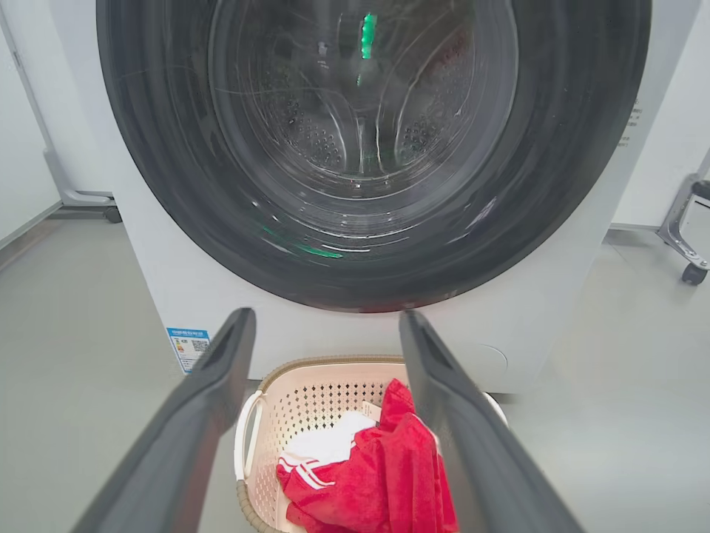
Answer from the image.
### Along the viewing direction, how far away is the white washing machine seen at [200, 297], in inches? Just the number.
19.3

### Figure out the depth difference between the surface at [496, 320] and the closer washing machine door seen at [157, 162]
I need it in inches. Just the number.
4.9

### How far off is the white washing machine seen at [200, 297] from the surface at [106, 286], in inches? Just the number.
18.0

